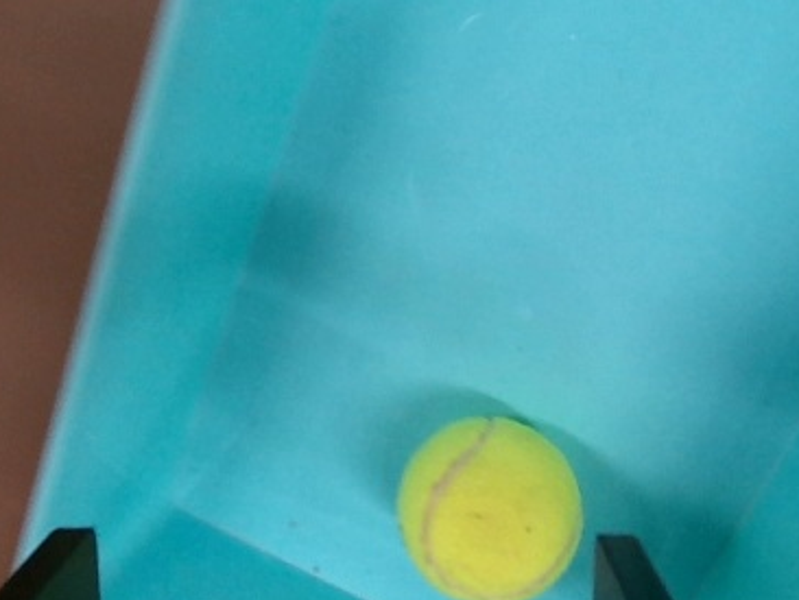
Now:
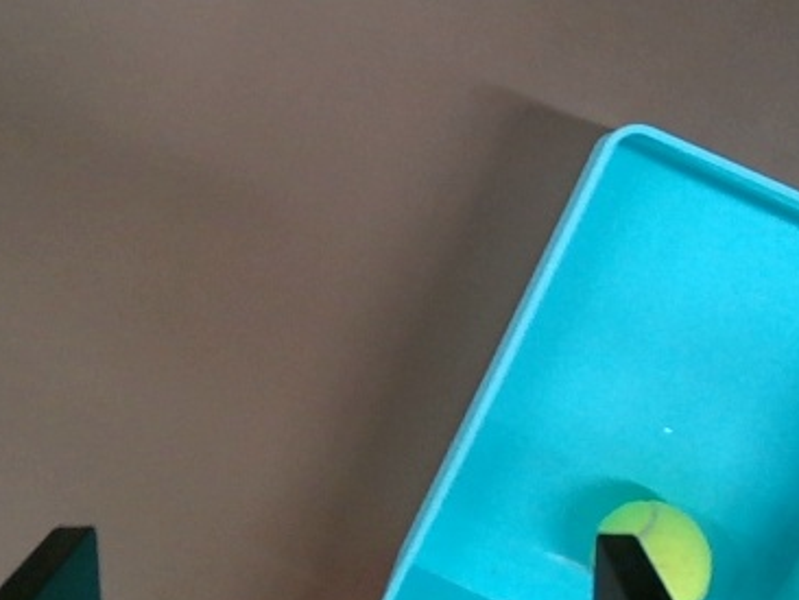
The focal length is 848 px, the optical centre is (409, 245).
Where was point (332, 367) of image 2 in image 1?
[41, 218]
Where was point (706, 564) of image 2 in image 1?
[569, 513]
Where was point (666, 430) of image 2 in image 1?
[524, 309]
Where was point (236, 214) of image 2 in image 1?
out of view
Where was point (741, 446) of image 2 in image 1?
[643, 333]
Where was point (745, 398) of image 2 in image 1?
[645, 253]
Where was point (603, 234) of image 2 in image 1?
out of view
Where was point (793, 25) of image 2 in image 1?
out of view
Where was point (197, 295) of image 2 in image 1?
out of view
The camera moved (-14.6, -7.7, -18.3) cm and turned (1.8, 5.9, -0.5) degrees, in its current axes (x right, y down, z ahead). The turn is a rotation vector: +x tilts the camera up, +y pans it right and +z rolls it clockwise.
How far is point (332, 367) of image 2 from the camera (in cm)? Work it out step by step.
Same point in image 1: (41, 218)
Lens distortion: small
With the camera's turn undone = (41, 218) rotated by (-1.8, -5.9, 0.5) degrees = (-68, 240)
Disparity in x = -68 - 332 = -400 px
Pixels from centre = -68 - 409 = -477 px
Depth = (focal length * move right - pixels from centre * move ahead) / disparity = (848 * (-14.6) - (-477) * (-18.3)) / (-400) = (-12380.8 - 8729.1) / (-400) = -21109.9 / (-400) = 52.8 cm
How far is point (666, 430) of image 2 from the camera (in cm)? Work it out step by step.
Same point in image 1: (524, 309)
Lens distortion: small
With the camera's turn undone = (524, 309) rotated by (-1.8, -5.9, 0.5) degrees = (436, 336)
Disparity in x = 436 - 666 = -230 px
Pixels from centre = 436 - 409 = 27 px
Depth = (focal length * move right - pixels from centre * move ahead) / disparity = (848 * (-14.6) - 27 * (-18.3)) / (-230) = (-12380.8 - (-494.1)) / (-230) = -11886.7 / (-230) = 51.7 cm
